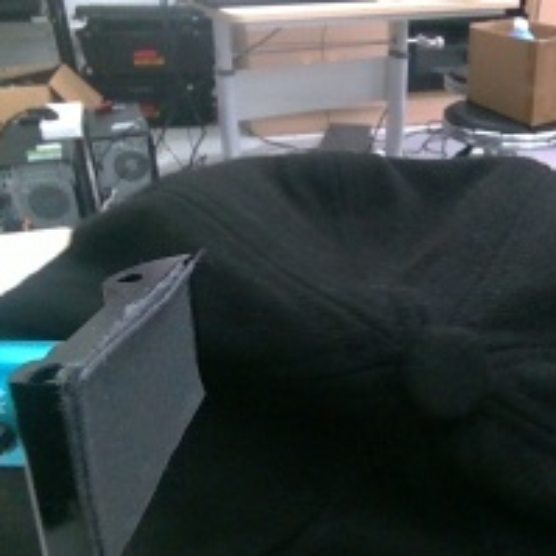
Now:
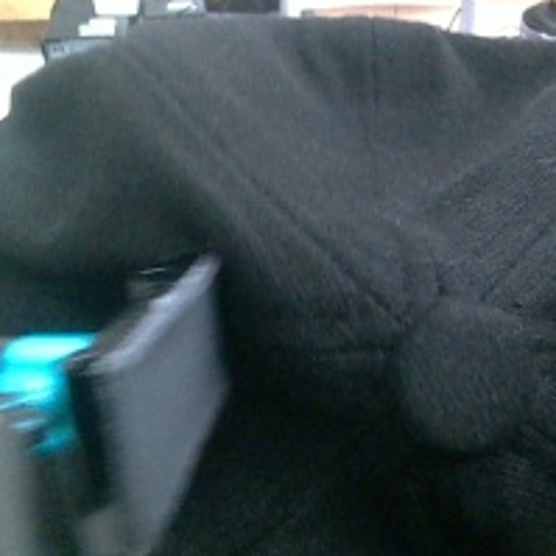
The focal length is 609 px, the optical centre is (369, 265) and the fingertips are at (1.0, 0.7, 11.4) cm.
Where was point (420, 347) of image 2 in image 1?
[417, 357]
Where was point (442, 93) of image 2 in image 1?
[394, 204]
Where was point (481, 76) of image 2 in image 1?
[422, 189]
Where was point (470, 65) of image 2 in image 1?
[412, 182]
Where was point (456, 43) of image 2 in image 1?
[399, 166]
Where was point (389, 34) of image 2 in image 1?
[349, 164]
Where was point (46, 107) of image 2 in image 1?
[113, 240]
